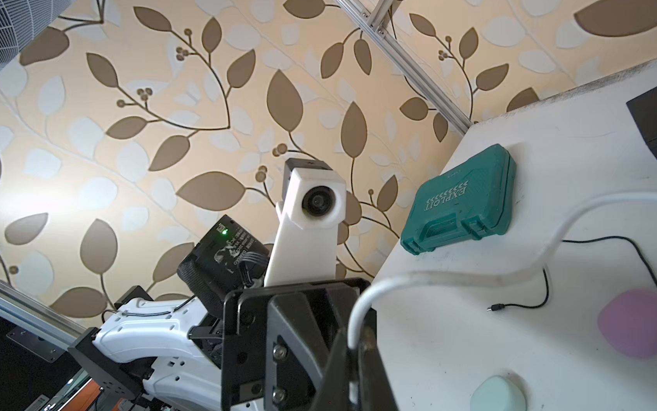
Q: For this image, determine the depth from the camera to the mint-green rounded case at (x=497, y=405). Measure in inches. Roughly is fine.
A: around 11in
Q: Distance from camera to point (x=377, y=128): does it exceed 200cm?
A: no
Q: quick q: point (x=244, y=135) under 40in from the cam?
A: yes
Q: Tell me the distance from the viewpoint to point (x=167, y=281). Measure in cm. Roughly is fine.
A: around 69cm
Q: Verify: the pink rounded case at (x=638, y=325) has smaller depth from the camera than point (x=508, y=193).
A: yes
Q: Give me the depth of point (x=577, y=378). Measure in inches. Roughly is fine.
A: around 10in
